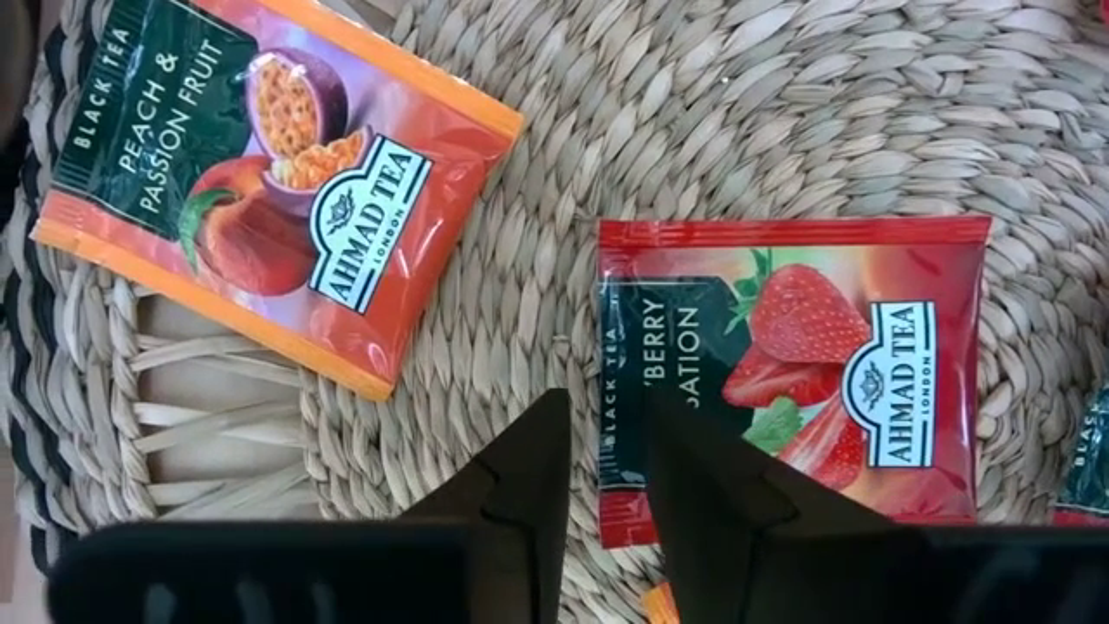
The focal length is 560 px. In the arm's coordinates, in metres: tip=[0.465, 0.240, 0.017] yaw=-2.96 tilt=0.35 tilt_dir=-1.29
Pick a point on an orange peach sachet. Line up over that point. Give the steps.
Orange peach sachet: pixel (278, 172)
Going straight down, the gripper lands at: (609, 412)
Gap right in the image ≈ -0.064 m
Gap up in the image ≈ 0.047 m
Image right, in the arm's axes = (cos(yaw), sin(yaw)) = (cos(-2.96), sin(-2.96)) = (-0.984, -0.181)
Image up, in the arm's axes = (-sin(yaw), cos(yaw)) = (0.181, -0.984)
Move = gap right × image right + gap up × image up = -0.064 × (-0.984, -0.181) + 0.047 × (0.181, -0.984) = (0.071, -0.035) m
Target = tip + move = (0.465, 0.240) + (0.071, -0.035) = (0.536, 0.205) m
Distance to move = √(0.071² + (-0.035)²) = 0.079 m
Lined up before the move (within 0.02 m)? 0.079 ≥ 0.02, so no
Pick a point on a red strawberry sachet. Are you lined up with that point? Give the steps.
Red strawberry sachet: pixel (815, 390)
Going straight down, the gripper lands at: (609, 412)
Gap right in the image ≈ 0.041 m
Gap up in the image ≈ 0.005 m
Image right, in the arm's axes = (cos(yaw), sin(yaw)) = (cos(-2.96), sin(-2.96)) = (-0.984, -0.181)
Image up, in the arm's axes = (-sin(yaw), cos(yaw)) = (0.181, -0.984)
Move = gap right × image right + gap up × image up = 0.041 × (-0.984, -0.181) + 0.005 × (0.181, -0.984) = (-0.039, -0.012) m
Target = tip + move = (0.465, 0.240) + (-0.039, -0.012) = (0.426, 0.228) m
Distance to move = √((-0.039)² + (-0.012)²) = 0.041 m
Lined up (within 0.02 m)? 0.041 ≥ 0.02, so no
